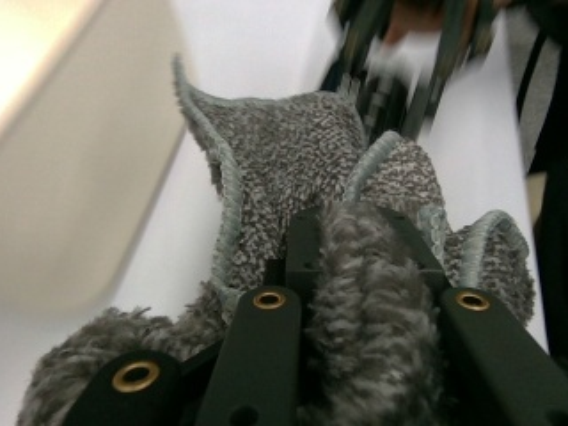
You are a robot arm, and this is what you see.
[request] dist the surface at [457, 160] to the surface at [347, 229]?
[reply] It's about 26.7 cm.
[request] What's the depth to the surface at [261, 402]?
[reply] About 5.0 cm from the camera.
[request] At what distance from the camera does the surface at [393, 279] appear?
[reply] It's about 7.4 cm away.
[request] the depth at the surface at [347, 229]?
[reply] 8.9 cm from the camera.
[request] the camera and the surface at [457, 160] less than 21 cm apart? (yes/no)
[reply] No
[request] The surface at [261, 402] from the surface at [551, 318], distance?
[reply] Around 36.2 cm.
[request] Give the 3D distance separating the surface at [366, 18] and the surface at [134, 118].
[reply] Roughly 17.3 cm in a straight line.
